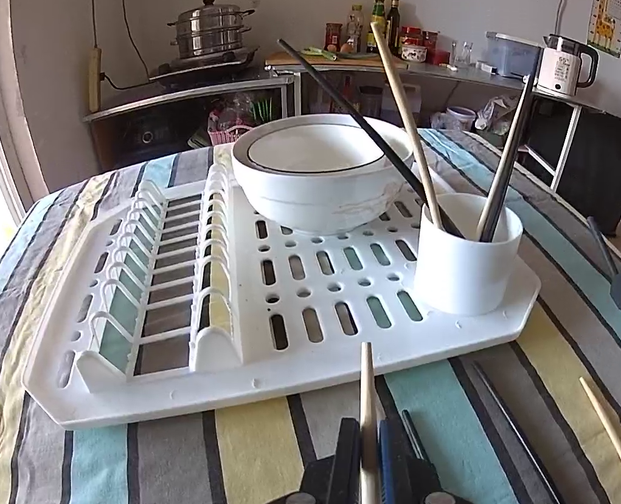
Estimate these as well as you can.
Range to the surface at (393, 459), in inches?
3.2 in.

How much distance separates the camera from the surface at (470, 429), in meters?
0.178 m.

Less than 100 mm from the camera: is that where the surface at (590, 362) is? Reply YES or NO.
NO.

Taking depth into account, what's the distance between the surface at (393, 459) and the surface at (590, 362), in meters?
0.223 m.

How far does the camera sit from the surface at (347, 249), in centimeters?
31.3 cm.

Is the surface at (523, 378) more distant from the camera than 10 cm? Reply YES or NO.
YES.

